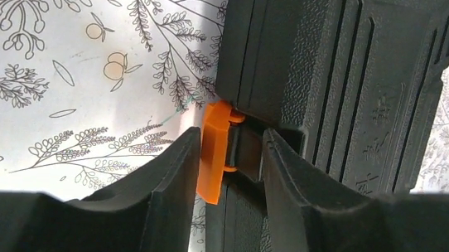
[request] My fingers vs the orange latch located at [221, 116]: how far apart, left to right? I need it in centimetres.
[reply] left by 0.4 cm
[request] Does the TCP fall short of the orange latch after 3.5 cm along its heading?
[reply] no
